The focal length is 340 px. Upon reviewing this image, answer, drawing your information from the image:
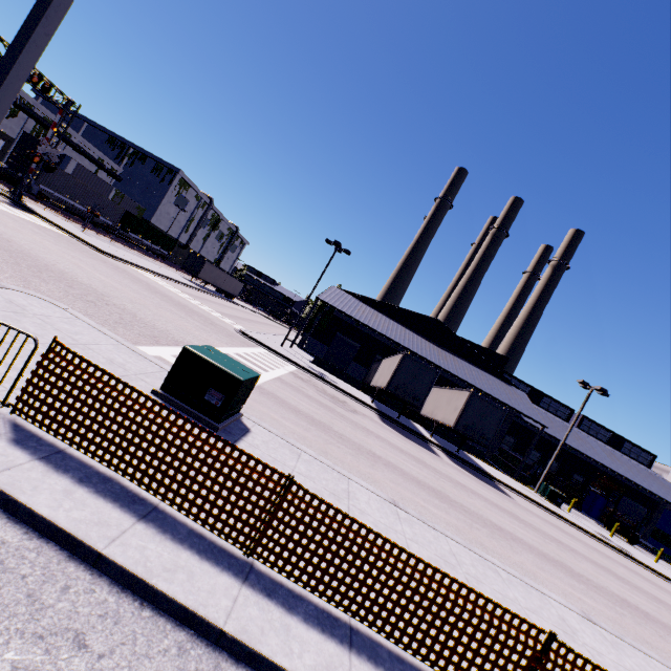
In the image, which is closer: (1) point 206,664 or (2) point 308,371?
(1) point 206,664

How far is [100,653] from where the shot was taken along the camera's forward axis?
2379mm

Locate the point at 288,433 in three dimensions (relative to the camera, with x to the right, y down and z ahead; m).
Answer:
(-1.31, 2.74, 9.39)

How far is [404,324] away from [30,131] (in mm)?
56376

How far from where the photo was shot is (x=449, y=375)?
36.9 meters

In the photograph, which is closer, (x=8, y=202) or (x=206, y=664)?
(x=206, y=664)

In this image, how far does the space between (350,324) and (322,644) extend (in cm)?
3453

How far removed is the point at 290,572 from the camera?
374 centimetres

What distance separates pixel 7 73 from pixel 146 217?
66.9 metres

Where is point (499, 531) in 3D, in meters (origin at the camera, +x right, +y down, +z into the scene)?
(5.69, 6.78, 11.62)

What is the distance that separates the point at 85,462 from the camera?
12.5ft

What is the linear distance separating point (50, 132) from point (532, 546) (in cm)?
3835

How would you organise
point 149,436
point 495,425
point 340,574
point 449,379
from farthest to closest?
point 449,379 → point 495,425 → point 149,436 → point 340,574

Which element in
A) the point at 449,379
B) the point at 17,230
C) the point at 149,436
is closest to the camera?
the point at 149,436

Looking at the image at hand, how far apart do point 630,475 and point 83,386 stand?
5049 cm

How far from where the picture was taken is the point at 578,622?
7090mm

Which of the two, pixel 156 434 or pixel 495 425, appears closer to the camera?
pixel 156 434

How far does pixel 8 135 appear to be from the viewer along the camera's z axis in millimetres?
43719

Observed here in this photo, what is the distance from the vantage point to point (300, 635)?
10.5ft

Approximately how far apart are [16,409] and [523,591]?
945cm

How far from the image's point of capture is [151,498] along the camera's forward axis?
12.6ft

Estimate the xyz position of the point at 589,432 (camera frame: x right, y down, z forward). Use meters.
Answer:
(34.05, 12.99, 44.94)

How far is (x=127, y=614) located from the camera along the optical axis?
8.89 ft
